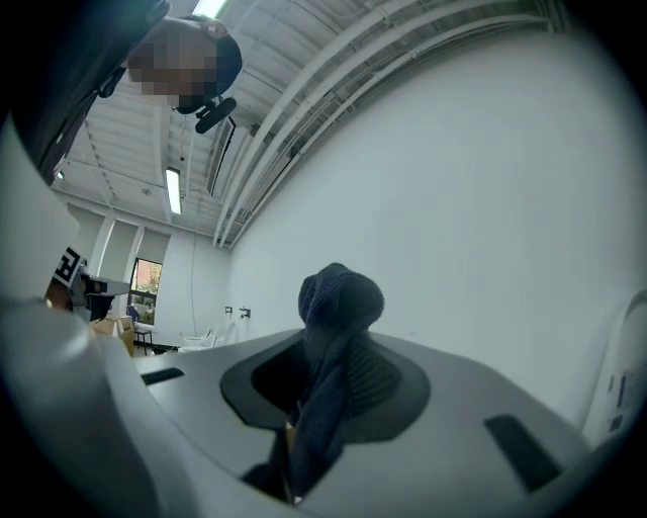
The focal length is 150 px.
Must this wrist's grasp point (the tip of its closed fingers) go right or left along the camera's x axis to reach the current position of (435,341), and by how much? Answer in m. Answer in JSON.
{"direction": "right", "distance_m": 0.322}

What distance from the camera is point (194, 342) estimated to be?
1936 mm

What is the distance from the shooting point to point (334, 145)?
105.6 cm

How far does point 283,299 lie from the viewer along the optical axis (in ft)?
3.462

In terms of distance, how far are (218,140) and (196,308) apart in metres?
3.260

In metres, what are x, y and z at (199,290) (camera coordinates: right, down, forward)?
(-2.851, 0.769, 2.777)

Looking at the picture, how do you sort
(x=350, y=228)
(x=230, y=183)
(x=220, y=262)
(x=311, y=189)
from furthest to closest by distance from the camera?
(x=220, y=262), (x=230, y=183), (x=311, y=189), (x=350, y=228)

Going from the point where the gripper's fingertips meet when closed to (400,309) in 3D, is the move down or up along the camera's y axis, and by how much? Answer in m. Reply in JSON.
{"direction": "down", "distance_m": 0.124}

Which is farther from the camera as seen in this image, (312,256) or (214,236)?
(214,236)

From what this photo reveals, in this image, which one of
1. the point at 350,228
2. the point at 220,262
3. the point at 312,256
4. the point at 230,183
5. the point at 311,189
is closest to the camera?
the point at 350,228

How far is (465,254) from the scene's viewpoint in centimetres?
35.8

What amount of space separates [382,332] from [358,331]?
48.2cm

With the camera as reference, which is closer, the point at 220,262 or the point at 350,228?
the point at 350,228

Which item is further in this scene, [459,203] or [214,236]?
[214,236]

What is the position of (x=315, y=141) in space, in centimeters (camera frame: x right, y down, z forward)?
(-11.8, -116.3, 132.5)

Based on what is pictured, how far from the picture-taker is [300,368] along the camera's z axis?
87 mm

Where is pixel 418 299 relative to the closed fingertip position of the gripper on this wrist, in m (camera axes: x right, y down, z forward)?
(0.294, 0.085, 0.328)

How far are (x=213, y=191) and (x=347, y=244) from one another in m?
2.207

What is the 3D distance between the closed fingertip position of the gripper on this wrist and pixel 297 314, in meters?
0.859

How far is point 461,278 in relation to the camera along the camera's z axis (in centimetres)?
35.4

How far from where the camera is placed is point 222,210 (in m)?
2.086

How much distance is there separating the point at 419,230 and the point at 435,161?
30.3 centimetres

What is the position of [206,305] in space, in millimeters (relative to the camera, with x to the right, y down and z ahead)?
(-2684, 1081, 2789)

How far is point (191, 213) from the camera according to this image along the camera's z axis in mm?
2524

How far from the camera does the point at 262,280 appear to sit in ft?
4.759

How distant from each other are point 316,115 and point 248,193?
128.4 centimetres

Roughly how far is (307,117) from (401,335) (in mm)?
1643
